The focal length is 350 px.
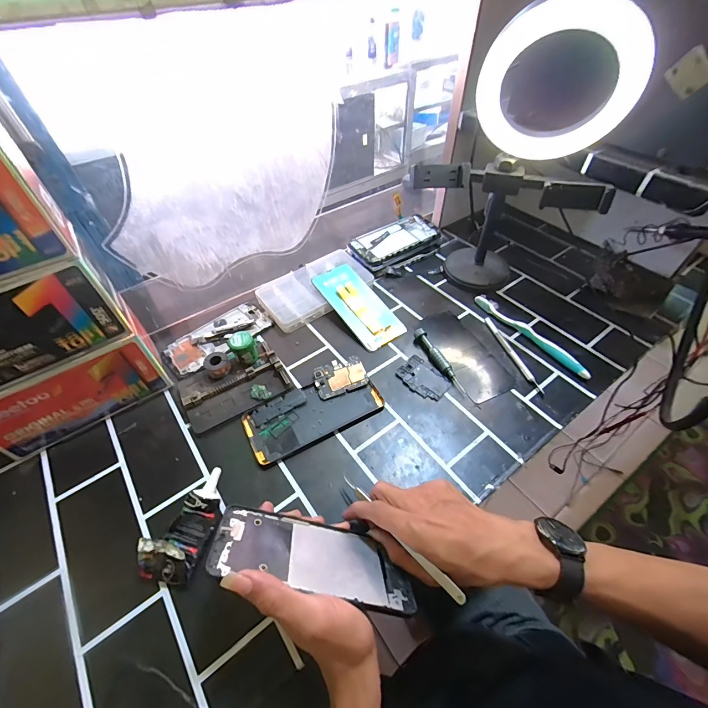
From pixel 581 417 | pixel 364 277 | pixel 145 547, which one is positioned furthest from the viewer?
pixel 581 417

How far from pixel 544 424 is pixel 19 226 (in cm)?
54.6

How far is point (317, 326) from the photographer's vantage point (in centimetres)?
52.3

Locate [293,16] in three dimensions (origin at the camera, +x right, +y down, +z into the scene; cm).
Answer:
(-23.1, -128.7, 133.1)

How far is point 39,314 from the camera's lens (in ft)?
1.054

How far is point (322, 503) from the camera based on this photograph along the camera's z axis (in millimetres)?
358

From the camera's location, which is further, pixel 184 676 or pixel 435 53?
pixel 435 53

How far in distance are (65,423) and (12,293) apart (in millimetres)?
168

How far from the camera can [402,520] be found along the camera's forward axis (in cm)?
28.9

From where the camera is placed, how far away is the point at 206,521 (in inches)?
13.40

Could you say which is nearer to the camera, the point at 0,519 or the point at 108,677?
the point at 108,677

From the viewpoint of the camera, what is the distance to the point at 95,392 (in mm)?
399

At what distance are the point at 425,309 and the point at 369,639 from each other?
16.27 inches

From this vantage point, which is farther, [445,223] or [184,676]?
[445,223]

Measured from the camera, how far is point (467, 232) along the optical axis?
675mm

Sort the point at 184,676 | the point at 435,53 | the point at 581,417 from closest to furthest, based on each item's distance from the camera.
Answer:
the point at 184,676 < the point at 581,417 < the point at 435,53

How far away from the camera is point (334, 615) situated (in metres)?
0.235

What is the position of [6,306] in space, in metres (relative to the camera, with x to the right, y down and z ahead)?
(-0.302, -0.041, 0.303)

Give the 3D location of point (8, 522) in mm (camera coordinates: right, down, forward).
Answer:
(-350, 170, 353)

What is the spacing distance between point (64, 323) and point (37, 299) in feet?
0.103

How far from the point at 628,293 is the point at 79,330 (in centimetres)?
70.8

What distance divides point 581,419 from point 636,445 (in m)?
0.175

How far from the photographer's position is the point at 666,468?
46.31 inches
